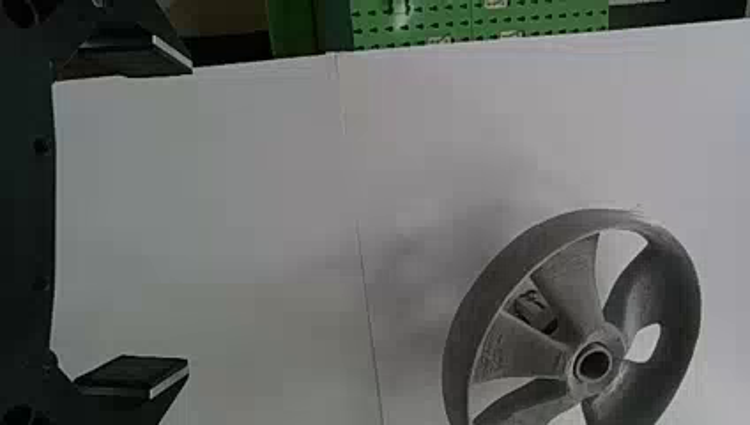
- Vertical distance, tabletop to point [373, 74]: 0.0 in
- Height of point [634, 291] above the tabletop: 2.9 in
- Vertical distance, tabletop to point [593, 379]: 4.5 in
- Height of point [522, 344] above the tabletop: 4.6 in
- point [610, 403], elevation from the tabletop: 2.8 in
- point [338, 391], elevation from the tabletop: 0.0 in
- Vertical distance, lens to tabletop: 15.8 in
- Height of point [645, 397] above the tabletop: 3.2 in
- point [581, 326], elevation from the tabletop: 4.5 in
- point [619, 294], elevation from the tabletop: 2.6 in
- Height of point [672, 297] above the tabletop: 3.2 in
